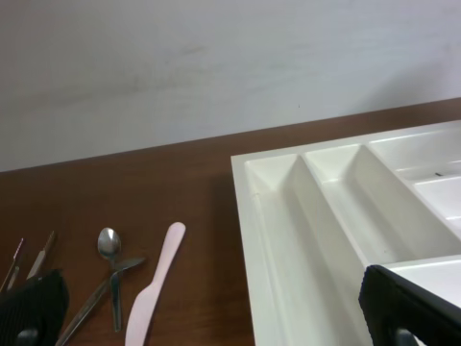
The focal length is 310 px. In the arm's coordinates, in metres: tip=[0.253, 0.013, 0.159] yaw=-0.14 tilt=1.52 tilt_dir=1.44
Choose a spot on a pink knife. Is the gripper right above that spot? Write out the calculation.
Pink knife: pixel (143, 307)
Spot straight below the gripper: below the image
Error right in the image ≈ -0.098 m
Error up in the image ≈ 0.133 m
Image right, in the arm's axes = (cos(yaw), sin(yaw)) = (cos(-0.14), sin(-0.14)) = (0.990, -0.140)
Image up, in the arm's axes = (-sin(yaw), cos(yaw)) = (0.140, 0.990)
Move = error right * image right + error up * image up = -0.098 * (0.990, -0.140) + 0.133 * (0.140, 0.990) = (-0.078, 0.145) m
Goal = tip + move = (0.253, 0.013) + (-0.078, 0.145) = (0.175, 0.158) m
Length of the move = sqrt((-0.078)^2 + 0.145^2) = 0.165 m
Lined up (within 0.02 m)? 0.165 >= 0.02, so no
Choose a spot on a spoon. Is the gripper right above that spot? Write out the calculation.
Spoon: pixel (109, 241)
Spot straight below the gripper: below the image
Error right in the image ≈ -0.151 m
Error up in the image ≈ 0.215 m
Image right, in the arm's axes = (cos(yaw), sin(yaw)) = (cos(-0.14), sin(-0.14)) = (0.990, -0.140)
Image up, in the arm's axes = (-sin(yaw), cos(yaw)) = (0.140, 0.990)
Move = error right * image right + error up * image up = -0.151 * (0.990, -0.140) + 0.215 * (0.140, 0.990) = (-0.119, 0.234) m
Goal = tip + move = (0.253, 0.013) + (-0.119, 0.234) = (0.134, 0.247) m
Length of the move = sqrt((-0.119)^2 + 0.234^2) = 0.263 m
Lined up (within 0.02 m)? 0.263 >= 0.02, so no
